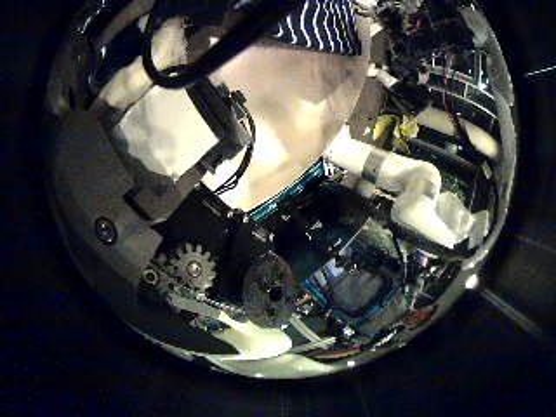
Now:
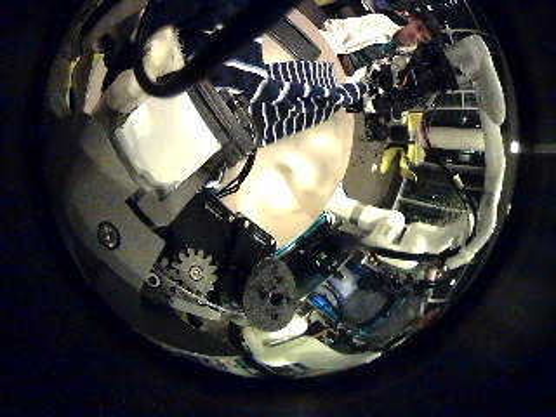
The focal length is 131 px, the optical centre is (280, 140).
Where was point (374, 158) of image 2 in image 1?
[368, 122]
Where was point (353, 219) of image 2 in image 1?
[368, 173]
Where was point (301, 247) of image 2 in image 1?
[285, 210]
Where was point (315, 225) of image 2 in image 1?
[304, 179]
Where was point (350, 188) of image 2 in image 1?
hidden
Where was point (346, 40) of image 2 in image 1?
out of view
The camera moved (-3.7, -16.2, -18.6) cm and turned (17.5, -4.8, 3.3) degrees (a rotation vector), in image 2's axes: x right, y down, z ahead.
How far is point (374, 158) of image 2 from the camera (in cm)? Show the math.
Same point in image 1: (368, 122)
Lens distortion: too large to triangulate
Depth by eye ≈ 208.0 cm
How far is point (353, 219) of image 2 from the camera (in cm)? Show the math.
Same point in image 1: (368, 173)
Lens distortion: too large to triangulate
Depth by eye ≈ 41.2 cm
